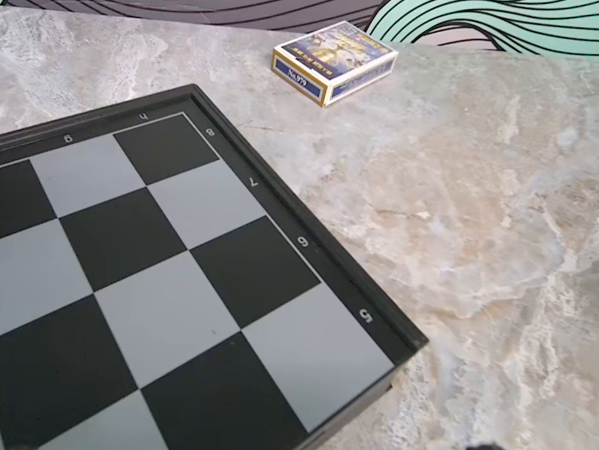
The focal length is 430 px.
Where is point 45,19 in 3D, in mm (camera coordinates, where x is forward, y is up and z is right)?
(349, 165, -219)

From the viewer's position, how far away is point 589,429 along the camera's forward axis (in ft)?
0.68

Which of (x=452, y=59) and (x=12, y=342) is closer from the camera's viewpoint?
(x=12, y=342)

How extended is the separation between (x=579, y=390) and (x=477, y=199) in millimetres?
118

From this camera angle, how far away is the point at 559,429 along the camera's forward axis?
0.20 m

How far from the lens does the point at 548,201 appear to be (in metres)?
0.31

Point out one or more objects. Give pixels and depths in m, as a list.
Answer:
- card pack (334, 63): 0.341 m

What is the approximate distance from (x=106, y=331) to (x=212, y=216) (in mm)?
64

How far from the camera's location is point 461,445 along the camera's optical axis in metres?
0.19

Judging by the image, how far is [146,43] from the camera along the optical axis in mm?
350

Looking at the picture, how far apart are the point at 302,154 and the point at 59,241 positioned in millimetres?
168

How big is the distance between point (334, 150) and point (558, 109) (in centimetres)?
22.2

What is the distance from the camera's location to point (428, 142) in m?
0.33

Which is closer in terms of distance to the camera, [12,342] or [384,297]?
[12,342]

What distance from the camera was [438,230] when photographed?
0.27 meters

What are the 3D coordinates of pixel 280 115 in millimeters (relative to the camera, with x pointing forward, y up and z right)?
(317, 75, -16)

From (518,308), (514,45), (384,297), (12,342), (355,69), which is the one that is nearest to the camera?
(12,342)

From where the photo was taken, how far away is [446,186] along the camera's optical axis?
0.30 metres
